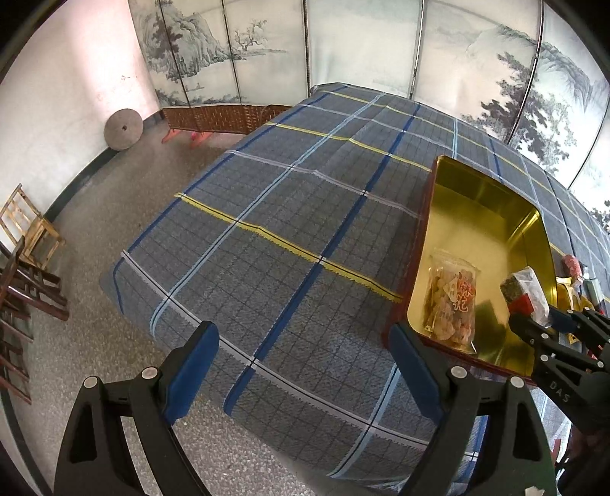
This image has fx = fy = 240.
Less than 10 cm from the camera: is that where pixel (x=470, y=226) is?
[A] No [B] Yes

A

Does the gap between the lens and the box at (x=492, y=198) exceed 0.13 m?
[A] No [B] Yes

B

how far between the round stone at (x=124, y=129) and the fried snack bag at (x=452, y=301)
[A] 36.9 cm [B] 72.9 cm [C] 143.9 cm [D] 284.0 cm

D

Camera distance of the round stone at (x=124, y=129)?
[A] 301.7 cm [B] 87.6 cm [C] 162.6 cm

C

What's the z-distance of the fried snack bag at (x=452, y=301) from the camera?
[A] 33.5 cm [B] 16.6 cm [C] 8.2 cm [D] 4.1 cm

B

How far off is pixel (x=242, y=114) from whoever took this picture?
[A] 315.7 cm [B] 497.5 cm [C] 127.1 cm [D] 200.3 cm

C

